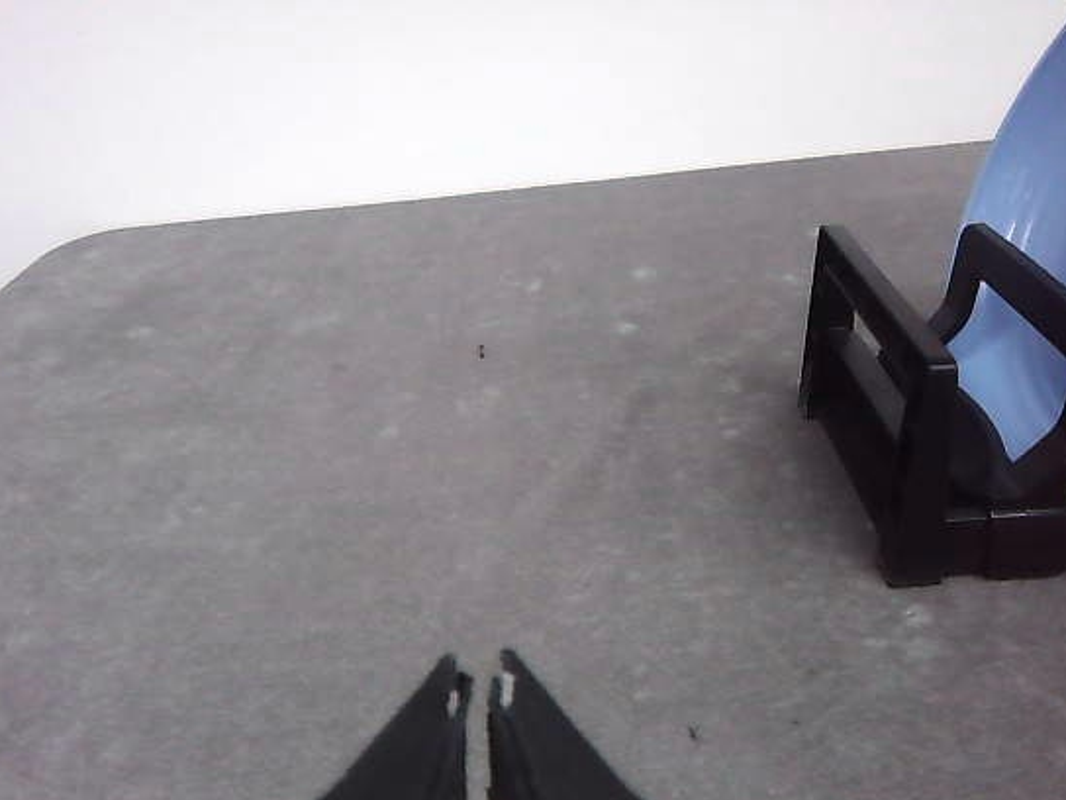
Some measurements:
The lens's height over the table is 205mm.
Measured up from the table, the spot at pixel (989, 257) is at 70mm.
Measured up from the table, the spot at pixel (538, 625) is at 0mm.
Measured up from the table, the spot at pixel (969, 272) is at 59mm.
